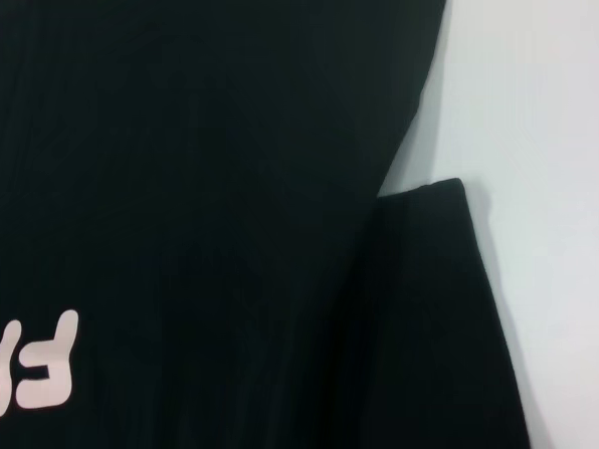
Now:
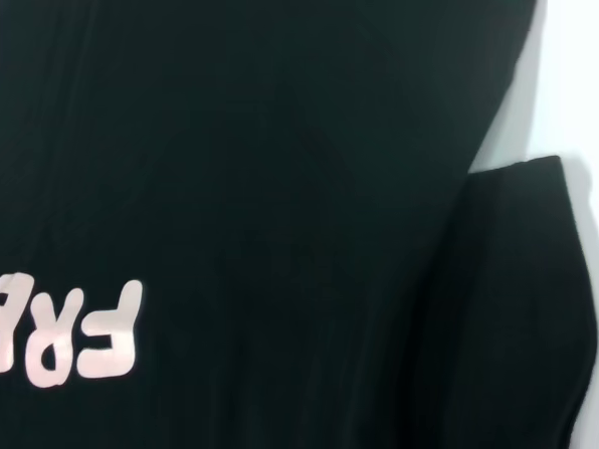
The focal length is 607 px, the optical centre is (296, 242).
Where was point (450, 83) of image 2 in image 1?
[364, 112]
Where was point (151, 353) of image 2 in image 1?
[87, 382]
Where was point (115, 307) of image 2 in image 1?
[51, 338]
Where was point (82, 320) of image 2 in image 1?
[20, 352]
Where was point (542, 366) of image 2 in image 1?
[447, 377]
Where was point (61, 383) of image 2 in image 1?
[1, 414]
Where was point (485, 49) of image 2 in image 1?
[395, 79]
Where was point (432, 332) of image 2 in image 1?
[349, 350]
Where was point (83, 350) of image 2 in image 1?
[22, 381]
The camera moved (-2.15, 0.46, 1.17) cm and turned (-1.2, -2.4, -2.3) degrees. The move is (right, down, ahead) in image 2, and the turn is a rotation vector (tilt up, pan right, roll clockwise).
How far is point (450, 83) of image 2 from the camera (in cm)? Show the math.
Same point in image 1: (364, 112)
Lens distortion: small
Without the rotation = (364, 112) rotated by (1.2, 2.4, 2.3) degrees = (396, 101)
Disparity in x = 396 - 450 = -54 px
Pixels from centre = 396 - 296 = 100 px
Depth = (focal length * move right - pixels from centre * move ahead) / disparity = (607 * (-2.15) - 100 * 1.17) / (-54) = (-1305.05 - 117) / (-54) = -1422.05 / (-54) = 26.3 cm
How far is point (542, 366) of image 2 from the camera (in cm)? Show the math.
Same point in image 1: (447, 377)
Lens distortion: small
Without the rotation = (447, 377) rotated by (1.2, 2.4, 2.3) degrees = (468, 372)
Disparity in x = 468 - 542 = -74 px
Pixels from centre = 468 - 296 = 172 px
Depth = (focal length * move right - pixels from centre * move ahead) / disparity = (607 * (-2.15) - 172 * 1.17) / (-74) = (-1305.05 - 201.24) / (-74) = -1506.29 / (-74) = 20.4 cm
